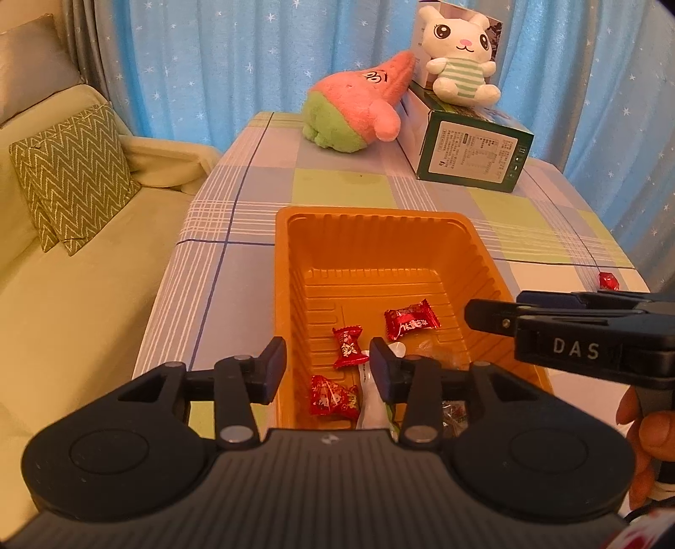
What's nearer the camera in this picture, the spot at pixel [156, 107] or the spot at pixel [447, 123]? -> the spot at pixel [447, 123]
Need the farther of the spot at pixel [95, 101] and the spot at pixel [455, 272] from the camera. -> the spot at pixel [95, 101]
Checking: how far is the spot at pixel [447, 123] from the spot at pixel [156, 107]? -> 1065 mm
